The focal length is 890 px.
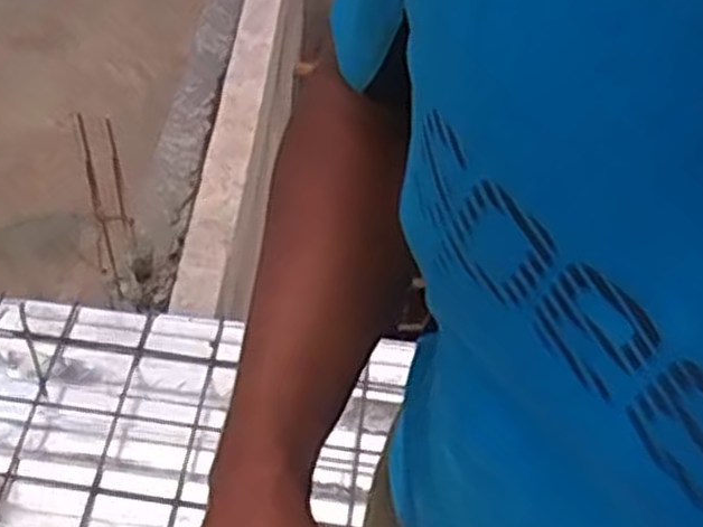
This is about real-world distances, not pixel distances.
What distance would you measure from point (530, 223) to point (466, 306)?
5.0 cm

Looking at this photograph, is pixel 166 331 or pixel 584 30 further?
pixel 166 331

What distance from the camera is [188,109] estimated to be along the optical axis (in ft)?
9.315

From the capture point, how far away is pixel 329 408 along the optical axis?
1.460 feet

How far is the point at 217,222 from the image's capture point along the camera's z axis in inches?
84.18

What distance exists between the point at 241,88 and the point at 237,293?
0.754 metres

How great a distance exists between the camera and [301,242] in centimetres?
46.0

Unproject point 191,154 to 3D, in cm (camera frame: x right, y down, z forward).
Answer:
(-49.1, -33.3, 271.0)

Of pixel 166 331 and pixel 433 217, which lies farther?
pixel 166 331

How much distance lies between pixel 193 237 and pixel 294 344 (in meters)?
1.728

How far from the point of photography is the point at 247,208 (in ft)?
7.359

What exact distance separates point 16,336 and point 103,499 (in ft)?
1.452

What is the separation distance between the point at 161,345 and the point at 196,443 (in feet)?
0.813

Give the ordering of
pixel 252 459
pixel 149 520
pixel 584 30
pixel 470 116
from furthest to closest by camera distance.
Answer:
pixel 149 520, pixel 252 459, pixel 470 116, pixel 584 30

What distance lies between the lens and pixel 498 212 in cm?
28.2

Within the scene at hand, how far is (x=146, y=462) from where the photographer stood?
5.351 ft

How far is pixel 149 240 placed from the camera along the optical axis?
2338 mm

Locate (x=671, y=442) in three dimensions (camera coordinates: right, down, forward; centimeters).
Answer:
(9.0, 5.1, 25.5)

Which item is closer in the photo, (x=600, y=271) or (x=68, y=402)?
(x=600, y=271)

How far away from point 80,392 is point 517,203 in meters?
1.596

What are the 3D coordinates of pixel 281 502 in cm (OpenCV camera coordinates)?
(-3.1, 10.6, 38.8)

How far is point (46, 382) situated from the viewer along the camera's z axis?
1733mm

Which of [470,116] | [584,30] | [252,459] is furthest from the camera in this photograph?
[252,459]
